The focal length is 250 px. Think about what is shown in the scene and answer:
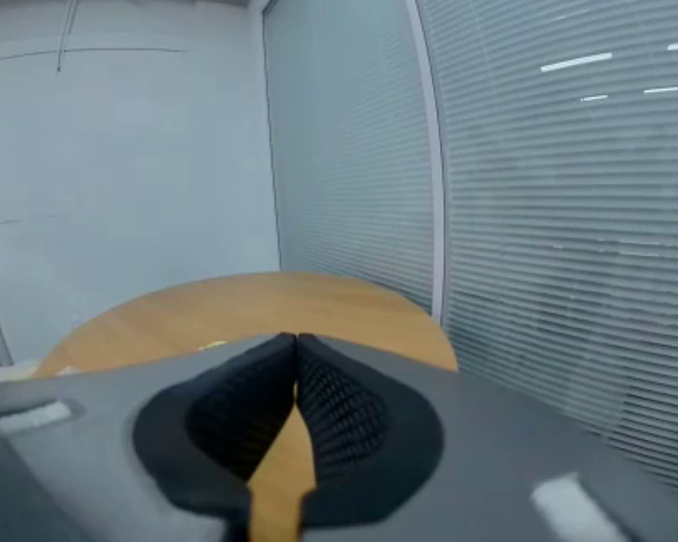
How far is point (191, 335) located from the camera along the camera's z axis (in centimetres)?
58.4

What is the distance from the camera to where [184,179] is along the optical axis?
1.373 metres

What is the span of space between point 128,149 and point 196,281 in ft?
3.507

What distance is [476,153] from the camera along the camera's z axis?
594 mm

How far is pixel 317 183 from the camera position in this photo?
116.7 cm

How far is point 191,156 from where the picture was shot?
1.362 m

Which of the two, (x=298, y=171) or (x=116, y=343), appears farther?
(x=298, y=171)

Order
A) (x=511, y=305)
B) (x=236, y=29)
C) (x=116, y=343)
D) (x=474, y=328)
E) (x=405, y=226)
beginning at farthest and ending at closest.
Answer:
(x=236, y=29) > (x=405, y=226) > (x=474, y=328) > (x=511, y=305) > (x=116, y=343)

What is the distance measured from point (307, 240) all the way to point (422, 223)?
0.706m

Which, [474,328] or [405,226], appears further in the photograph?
[405,226]

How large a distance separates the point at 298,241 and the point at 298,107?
0.750 metres

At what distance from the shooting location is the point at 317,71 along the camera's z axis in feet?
3.139

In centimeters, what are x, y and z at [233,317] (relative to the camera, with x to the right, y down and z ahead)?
(-29.2, 13.9, 68.7)

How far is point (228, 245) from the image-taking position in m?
1.633

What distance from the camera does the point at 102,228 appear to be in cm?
113.7

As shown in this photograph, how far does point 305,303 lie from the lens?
2.535 ft

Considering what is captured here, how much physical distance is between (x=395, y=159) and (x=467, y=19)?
48.8cm

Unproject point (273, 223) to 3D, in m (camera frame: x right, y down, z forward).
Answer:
(-0.429, -0.307, 1.604)

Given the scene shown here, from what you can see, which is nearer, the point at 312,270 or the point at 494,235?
the point at 494,235

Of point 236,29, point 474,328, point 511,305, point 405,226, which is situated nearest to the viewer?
point 511,305

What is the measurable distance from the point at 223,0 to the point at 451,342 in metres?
2.724

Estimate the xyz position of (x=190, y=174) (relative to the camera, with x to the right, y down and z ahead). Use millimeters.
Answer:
(-975, -602, 1384)

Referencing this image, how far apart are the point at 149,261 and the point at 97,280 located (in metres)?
0.367
